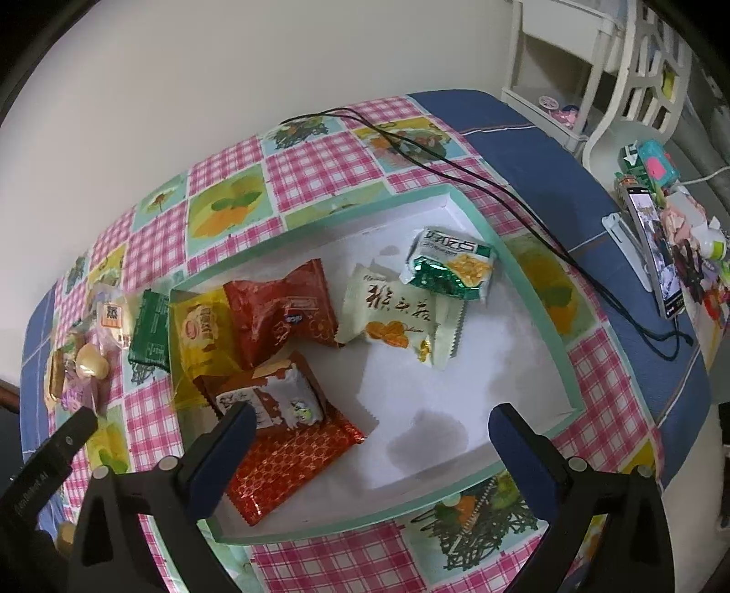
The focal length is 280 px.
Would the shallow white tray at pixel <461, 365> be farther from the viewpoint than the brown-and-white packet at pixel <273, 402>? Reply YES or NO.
YES

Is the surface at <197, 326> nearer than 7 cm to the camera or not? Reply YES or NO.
NO

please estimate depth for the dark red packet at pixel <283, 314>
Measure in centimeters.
18.1

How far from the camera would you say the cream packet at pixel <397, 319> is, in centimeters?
19.7

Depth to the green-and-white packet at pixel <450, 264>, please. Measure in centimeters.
19.0

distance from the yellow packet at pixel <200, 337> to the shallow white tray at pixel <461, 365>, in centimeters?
19.0

